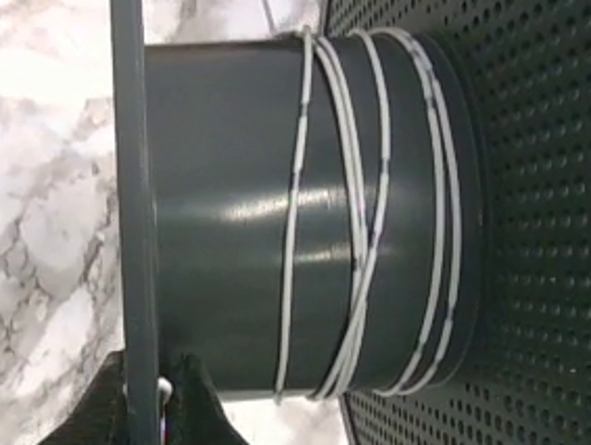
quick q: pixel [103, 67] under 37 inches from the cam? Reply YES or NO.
YES.

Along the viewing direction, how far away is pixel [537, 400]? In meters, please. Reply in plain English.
The distance between the lens and pixel [537, 400] is 0.142 meters.

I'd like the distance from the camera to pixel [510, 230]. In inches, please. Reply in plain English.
The range from the camera to pixel [510, 230] is 5.9 inches.

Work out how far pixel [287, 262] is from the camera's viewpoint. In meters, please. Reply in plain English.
Pixel [287, 262] has a depth from the camera of 0.151 meters.

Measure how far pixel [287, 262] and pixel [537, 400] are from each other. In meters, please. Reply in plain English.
distance from pixel [287, 262] to pixel [537, 400] is roughly 0.049 meters

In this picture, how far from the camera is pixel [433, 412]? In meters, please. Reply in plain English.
The camera sees pixel [433, 412] at a depth of 0.177 meters.

